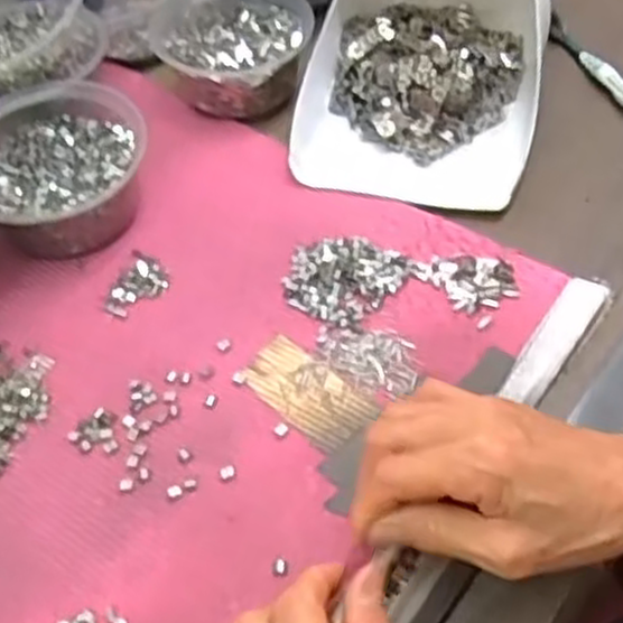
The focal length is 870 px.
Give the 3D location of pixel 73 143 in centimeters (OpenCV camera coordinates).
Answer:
(-15.2, -10.7, 55.6)

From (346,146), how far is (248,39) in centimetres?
10.9

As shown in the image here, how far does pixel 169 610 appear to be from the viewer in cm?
40.3

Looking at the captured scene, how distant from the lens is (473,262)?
0.497 metres

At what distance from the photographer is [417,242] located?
51.6cm

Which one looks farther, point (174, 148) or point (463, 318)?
point (174, 148)

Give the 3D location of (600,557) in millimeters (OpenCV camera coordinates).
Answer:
(115, 98, 350)

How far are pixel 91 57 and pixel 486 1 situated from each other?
27.2cm

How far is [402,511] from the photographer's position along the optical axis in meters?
0.366

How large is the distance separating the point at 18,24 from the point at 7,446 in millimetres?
308

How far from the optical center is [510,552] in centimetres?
34.7

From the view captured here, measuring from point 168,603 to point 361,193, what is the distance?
270mm

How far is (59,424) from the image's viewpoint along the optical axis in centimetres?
46.8

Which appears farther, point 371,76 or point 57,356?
point 371,76

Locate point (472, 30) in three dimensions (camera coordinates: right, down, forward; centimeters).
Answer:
(11.3, -19.7, 59.8)

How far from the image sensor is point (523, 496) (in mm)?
338

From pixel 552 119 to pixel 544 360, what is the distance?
204mm

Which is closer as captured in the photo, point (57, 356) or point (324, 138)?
point (57, 356)

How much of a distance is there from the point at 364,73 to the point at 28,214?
0.239m

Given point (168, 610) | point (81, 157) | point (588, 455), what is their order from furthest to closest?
point (81, 157) → point (168, 610) → point (588, 455)

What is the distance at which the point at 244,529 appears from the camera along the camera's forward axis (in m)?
0.421

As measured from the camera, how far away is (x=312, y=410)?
457mm

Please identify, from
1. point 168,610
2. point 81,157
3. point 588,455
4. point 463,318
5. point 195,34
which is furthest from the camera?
point 195,34
